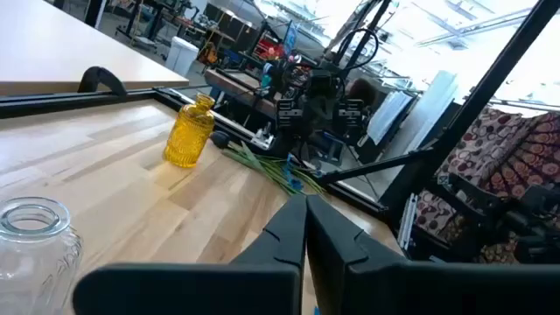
- Is the breadth of the yellow vase smaller than 10 cm?
- Yes
- Tell me the actual length of the yellow vase. Tell me briefly.
- Best guess, 13.3 cm.
- distance camera the yellow vase
Tell me briefly.
- 48.8 cm.
